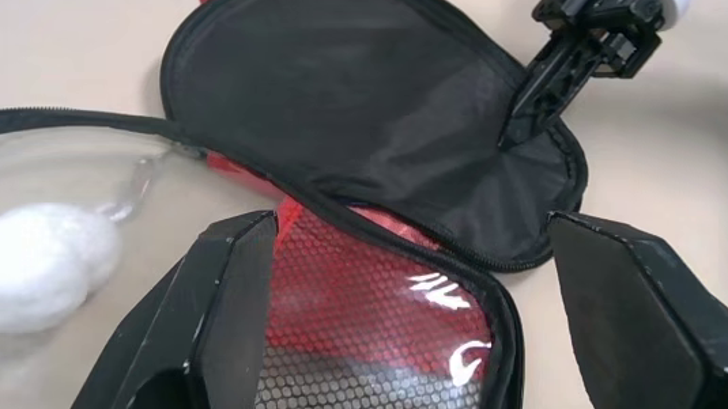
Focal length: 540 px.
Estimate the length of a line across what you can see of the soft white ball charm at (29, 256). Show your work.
Physical size ≈ 5.3 cm
Edges: (29, 205), (29, 332)
Apparent size = 332 - 205 = 127 px
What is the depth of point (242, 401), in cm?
7.3
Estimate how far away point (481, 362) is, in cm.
20.9
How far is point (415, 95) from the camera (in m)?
0.322
